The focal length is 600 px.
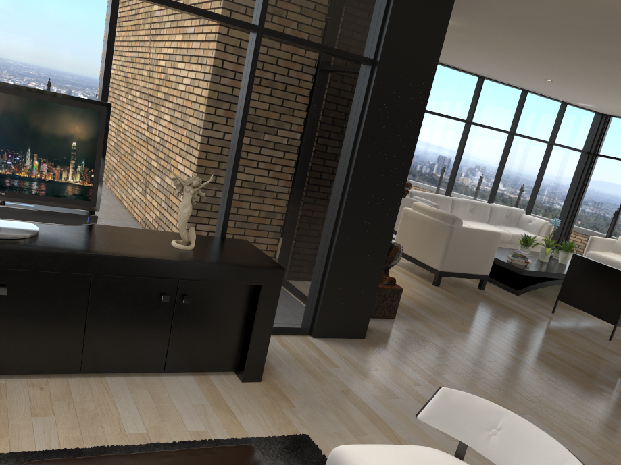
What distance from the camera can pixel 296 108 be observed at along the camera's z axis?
13.4ft

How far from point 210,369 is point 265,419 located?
0.53 metres

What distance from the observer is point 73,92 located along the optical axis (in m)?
3.44

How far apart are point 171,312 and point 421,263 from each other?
4.64m

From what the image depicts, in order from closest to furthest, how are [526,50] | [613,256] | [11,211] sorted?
[11,211], [526,50], [613,256]

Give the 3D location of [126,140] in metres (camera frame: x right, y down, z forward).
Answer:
(-1.10, -0.55, 3.64)

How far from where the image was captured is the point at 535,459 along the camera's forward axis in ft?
7.06

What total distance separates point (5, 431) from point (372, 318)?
3418mm

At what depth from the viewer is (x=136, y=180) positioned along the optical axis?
12.2 feet

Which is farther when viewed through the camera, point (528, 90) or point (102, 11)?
point (528, 90)

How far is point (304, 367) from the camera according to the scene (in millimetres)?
3962

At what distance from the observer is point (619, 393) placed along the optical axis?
4854mm

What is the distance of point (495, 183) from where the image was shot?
1051 centimetres

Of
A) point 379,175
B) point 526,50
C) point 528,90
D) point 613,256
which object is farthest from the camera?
point 528,90

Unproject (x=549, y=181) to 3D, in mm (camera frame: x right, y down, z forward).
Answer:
(4330, -904, 11096)

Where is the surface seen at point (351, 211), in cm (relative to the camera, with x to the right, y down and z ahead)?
(30, -15, 439)

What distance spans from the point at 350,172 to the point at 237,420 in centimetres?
201

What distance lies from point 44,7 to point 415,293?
4602 mm

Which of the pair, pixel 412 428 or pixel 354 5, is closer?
pixel 412 428

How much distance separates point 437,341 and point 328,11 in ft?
9.14

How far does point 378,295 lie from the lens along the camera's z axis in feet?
17.5

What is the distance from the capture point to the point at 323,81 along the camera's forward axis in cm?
413

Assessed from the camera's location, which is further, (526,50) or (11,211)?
(526,50)
